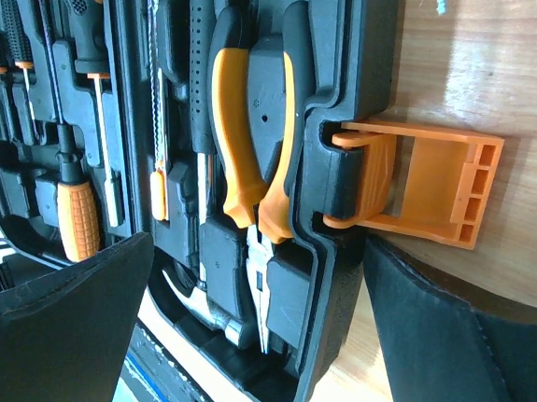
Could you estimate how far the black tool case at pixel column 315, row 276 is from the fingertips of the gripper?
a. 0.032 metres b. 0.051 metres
a
